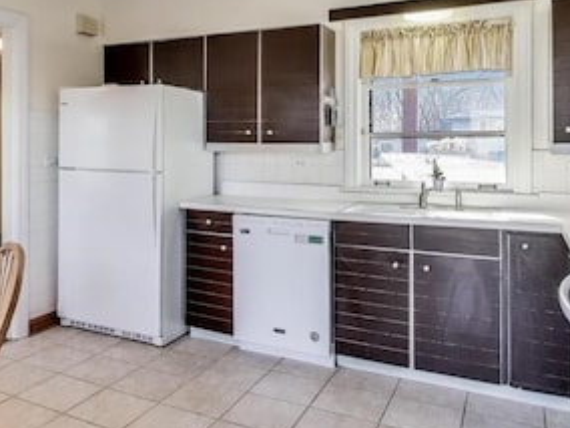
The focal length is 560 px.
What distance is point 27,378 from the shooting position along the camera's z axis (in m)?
3.10

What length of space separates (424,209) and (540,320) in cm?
83

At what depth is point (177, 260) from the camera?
380cm

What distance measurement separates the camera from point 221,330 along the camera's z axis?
12.5 ft

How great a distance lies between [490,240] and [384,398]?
0.99 meters

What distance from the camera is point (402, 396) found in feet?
10.6

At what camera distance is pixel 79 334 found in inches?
152

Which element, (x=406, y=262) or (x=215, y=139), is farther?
(x=215, y=139)

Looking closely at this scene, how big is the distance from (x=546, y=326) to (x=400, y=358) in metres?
0.75

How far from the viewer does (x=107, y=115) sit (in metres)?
3.62

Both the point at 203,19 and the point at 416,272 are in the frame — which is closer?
the point at 416,272

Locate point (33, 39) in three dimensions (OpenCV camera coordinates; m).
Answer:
(-1.80, -1.24, 3.69)

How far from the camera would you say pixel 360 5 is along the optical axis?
150 inches

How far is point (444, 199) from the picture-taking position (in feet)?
12.4

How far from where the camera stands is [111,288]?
3.76 meters

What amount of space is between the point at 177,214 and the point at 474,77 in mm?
2083

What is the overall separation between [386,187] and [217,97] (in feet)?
4.28

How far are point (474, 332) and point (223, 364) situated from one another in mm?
1407

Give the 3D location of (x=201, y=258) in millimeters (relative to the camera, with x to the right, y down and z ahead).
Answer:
(-584, 288, 3801)

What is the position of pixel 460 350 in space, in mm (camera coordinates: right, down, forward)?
(889, 704, 3278)
